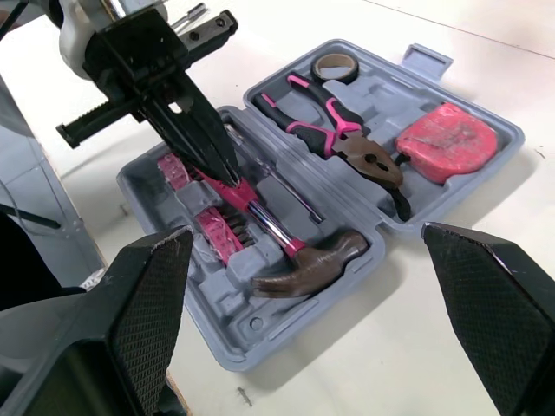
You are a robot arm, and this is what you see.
viewer distance to the point at [496, 334] - 70 mm.
depth order the point at [431, 69] vs the point at [42, 99] - farther - The point at [42, 99].
camera range to the point at [398, 341] - 192 mm.
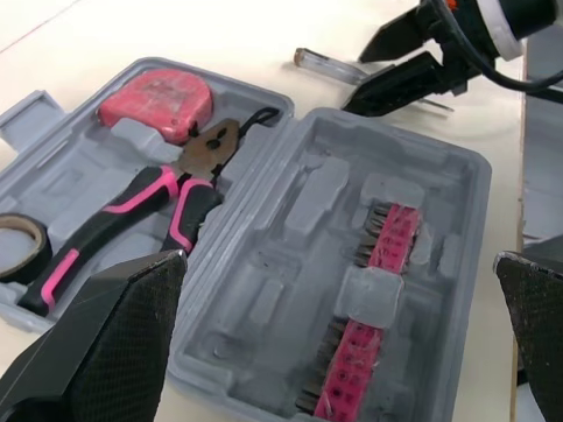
viewer distance to the point at [210, 156] - 272 mm.
depth order the point at [264, 373] vs the point at [252, 219] - farther - The point at [252, 219].
camera range to the point at [478, 385] - 203 mm.
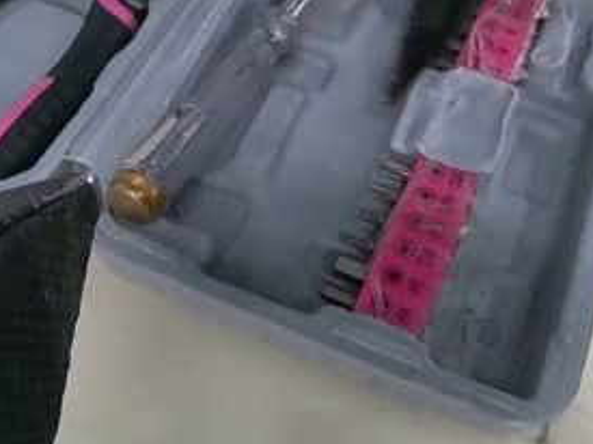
viewer distance to the point at [104, 65] - 223 mm.
depth order the point at [566, 322] vs the point at [587, 11] - farther - The point at [587, 11].
camera range to the point at [525, 248] - 217 mm.
